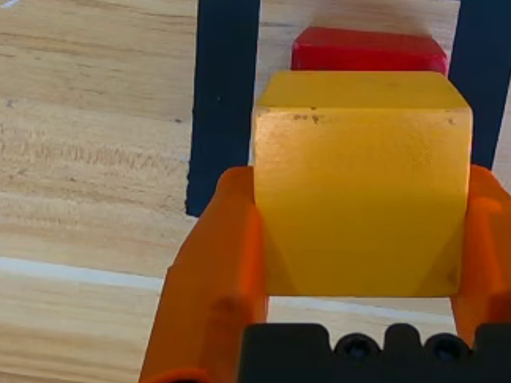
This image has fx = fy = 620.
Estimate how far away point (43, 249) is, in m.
0.225
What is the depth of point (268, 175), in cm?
12.1
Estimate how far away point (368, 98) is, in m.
0.123
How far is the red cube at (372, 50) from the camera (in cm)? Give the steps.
Physical size ≈ 4.3 cm
Opposite edges: (293, 48), (444, 53)
Size in the image = √((444 − 293)² + (53 − 48)²) = 151 px
Depth = focal length × physical size ÷ size in the image = 620 × 4.3 ÷ 151 = 17.7 cm
